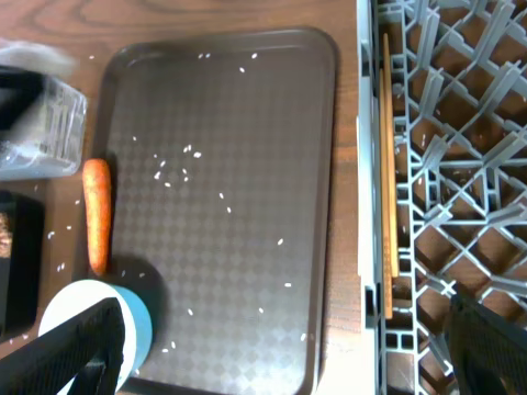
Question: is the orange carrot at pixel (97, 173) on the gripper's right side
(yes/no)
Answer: No

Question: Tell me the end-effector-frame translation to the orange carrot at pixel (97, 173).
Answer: Left by 225 mm, down by 77 mm and forward by 315 mm

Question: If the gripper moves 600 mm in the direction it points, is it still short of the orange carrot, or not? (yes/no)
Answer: No

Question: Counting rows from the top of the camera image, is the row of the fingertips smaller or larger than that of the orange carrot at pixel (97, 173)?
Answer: Larger

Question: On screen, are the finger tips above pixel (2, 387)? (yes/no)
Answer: Yes

